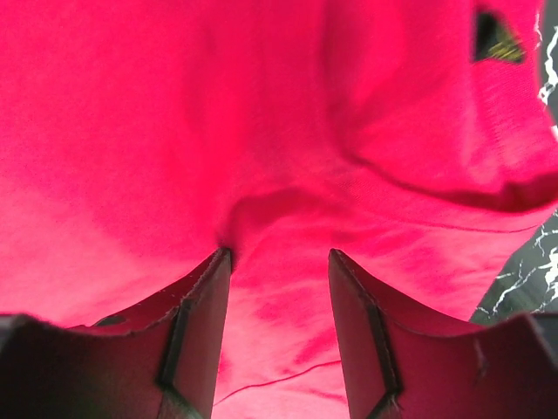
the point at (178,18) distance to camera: 100 millimetres
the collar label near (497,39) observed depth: 113 millimetres
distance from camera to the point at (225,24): 103 millimetres
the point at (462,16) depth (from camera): 107 millimetres
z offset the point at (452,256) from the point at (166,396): 99 millimetres
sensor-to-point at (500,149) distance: 137 millimetres
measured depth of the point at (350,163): 134 millimetres
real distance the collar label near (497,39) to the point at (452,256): 98 millimetres
